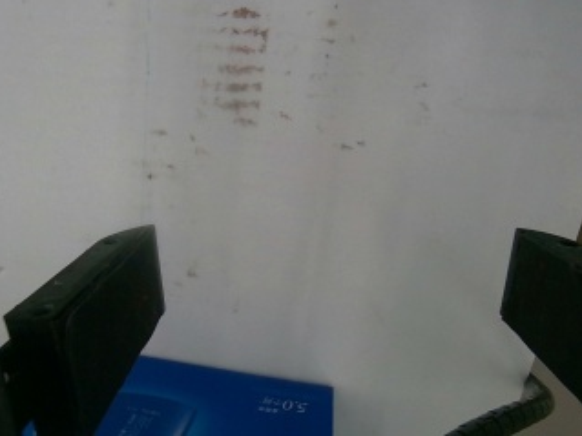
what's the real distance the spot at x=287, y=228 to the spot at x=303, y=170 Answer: ~4.2 cm
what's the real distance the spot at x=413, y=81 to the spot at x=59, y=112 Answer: ~23.9 cm
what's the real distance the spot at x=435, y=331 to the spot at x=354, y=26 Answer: ~21.4 cm
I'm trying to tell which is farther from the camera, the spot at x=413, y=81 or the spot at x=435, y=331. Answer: the spot at x=435, y=331
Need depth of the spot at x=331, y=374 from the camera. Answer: ~30.2 cm
